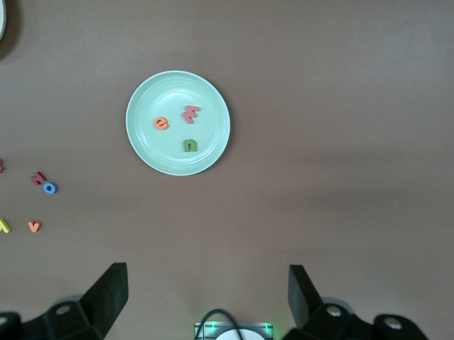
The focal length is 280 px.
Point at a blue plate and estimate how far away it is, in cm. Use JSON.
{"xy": [181, 144], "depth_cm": 55.3}
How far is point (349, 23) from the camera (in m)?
0.49
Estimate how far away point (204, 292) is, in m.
0.66
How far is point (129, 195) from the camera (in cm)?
59.2
